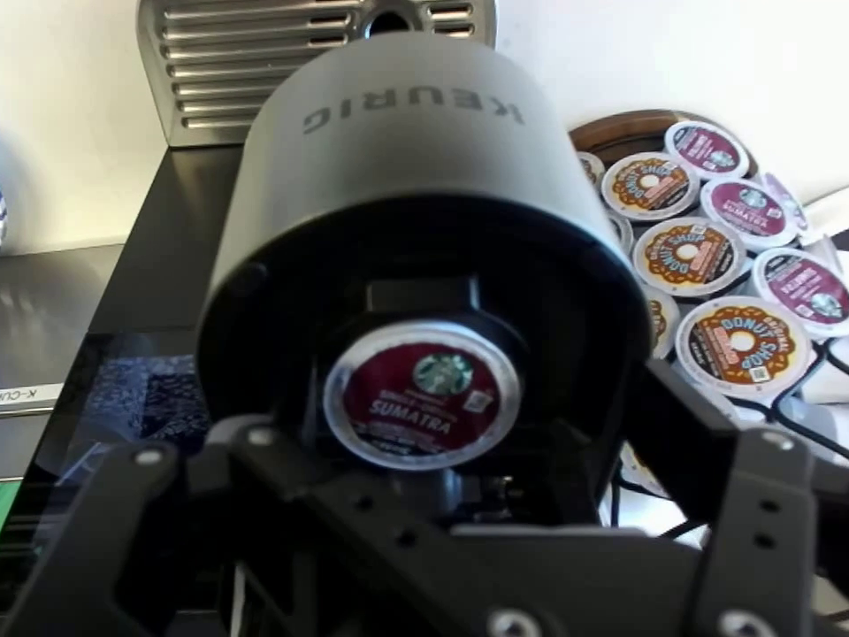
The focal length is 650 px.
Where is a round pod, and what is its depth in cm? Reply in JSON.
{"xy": [423, 395], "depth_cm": 16.5}
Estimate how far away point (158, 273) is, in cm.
31.6
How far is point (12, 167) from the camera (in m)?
0.460
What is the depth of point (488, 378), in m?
0.161
